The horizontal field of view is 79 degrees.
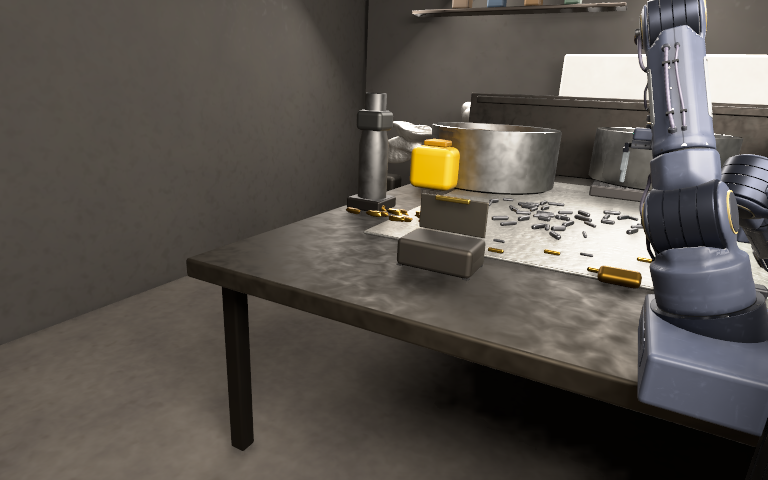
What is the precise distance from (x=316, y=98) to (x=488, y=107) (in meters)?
1.490

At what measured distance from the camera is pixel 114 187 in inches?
99.72

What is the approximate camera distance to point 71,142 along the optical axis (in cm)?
229.8

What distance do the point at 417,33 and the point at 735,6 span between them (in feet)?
7.514

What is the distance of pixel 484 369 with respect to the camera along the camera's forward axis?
85.57 inches

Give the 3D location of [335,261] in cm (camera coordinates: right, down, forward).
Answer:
(-14.5, 6.4, 138.9)

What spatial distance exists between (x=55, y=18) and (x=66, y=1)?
3.99 inches

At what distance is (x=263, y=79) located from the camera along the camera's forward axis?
11.091 ft

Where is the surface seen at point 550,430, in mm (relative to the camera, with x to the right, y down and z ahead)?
(640, 733, 1790)

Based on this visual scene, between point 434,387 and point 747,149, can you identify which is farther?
point 747,149

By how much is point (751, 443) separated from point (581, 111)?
2673 mm

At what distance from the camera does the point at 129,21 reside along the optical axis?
2.445m

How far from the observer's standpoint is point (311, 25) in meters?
3.746

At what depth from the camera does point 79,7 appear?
7.289 ft

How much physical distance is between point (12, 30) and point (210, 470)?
6.601ft

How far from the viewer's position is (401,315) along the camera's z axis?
1068 millimetres

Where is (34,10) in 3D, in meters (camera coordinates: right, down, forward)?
(-1.550, -1.018, 2.063)

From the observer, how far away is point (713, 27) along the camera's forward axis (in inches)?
124.13

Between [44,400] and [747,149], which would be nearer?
[44,400]

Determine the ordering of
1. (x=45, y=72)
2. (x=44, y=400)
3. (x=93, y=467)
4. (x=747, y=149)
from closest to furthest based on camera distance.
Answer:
1. (x=93, y=467)
2. (x=44, y=400)
3. (x=45, y=72)
4. (x=747, y=149)

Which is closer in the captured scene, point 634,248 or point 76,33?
point 634,248

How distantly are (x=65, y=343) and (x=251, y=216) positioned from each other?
61.22 inches

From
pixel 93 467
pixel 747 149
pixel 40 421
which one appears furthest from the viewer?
pixel 747 149
